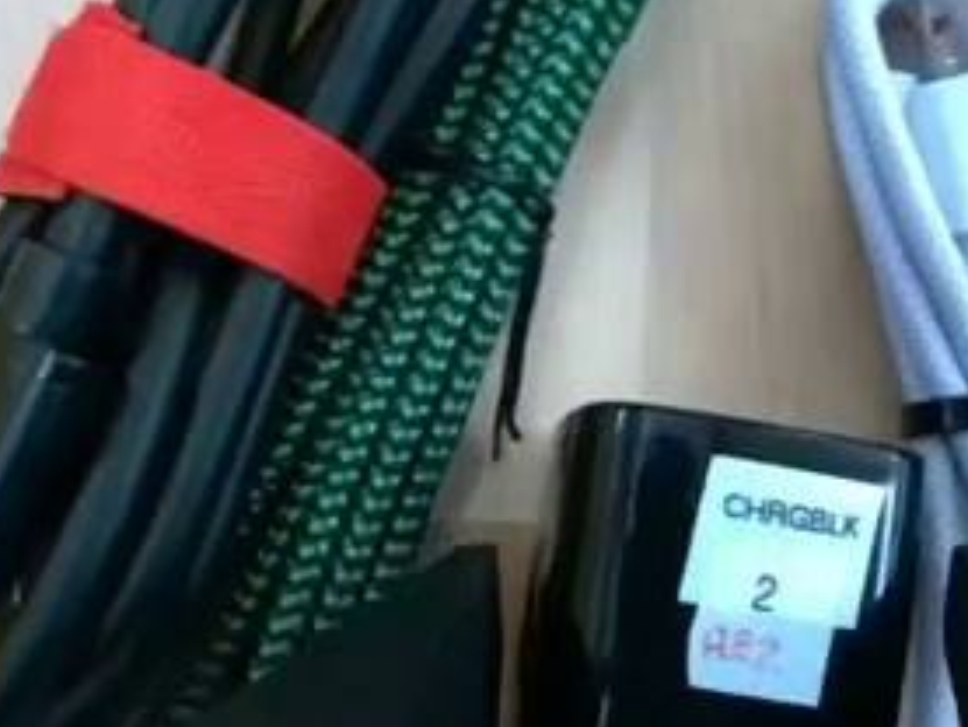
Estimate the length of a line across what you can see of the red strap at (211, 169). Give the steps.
Real size ≈ 3.2 cm
Edge pixels: (25, 87), (367, 239)
Size in pixels = √((367 - 25)² + (239 - 87)²) = 374 px
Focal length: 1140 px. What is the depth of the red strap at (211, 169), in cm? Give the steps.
Depth = focal length × real size / size in pixels = 1140 × 3.2 / 374 = 9.8 cm
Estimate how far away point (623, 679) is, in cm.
9.0
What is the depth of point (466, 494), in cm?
11.9
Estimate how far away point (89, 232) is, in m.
0.094
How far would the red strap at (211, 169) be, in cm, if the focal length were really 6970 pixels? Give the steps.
Depth = focal length × real size / size in pixels = 6970 × 3.2 / 374 = 59.6 cm
